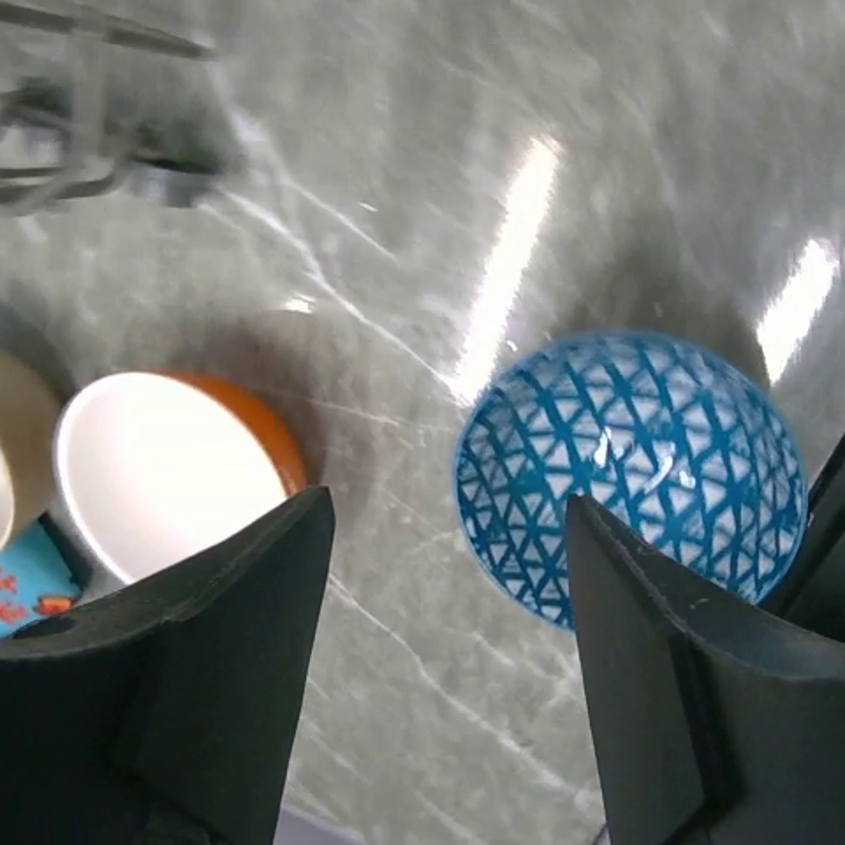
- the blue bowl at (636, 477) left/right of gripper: right
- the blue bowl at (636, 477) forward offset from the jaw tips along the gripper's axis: 8.2 centimetres
